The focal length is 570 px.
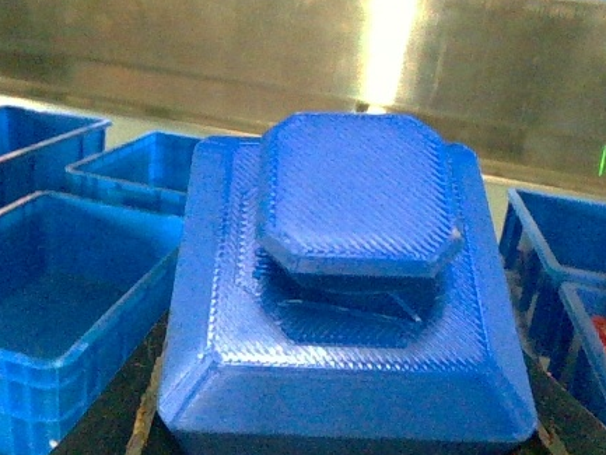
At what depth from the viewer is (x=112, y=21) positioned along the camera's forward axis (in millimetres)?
325

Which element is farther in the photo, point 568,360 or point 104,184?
point 104,184

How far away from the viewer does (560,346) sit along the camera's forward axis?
860 millimetres

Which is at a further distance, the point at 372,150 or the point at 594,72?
the point at 594,72

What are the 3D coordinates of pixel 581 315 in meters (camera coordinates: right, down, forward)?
(0.385, 0.122, 0.807)

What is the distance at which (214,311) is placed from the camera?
0.068 m

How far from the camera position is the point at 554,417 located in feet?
0.237

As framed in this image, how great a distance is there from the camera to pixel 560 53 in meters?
0.282

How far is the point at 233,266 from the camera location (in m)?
0.071

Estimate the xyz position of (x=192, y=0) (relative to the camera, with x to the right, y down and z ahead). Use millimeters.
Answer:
(-62, -127, 308)

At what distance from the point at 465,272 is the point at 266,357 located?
0.027 m

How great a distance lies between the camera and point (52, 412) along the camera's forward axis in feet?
1.920

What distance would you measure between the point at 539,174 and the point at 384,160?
268 millimetres

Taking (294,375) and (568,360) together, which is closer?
(294,375)

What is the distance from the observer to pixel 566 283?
0.902m

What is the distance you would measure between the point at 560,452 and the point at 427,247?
30 millimetres

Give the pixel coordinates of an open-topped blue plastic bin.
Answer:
(4, 315)
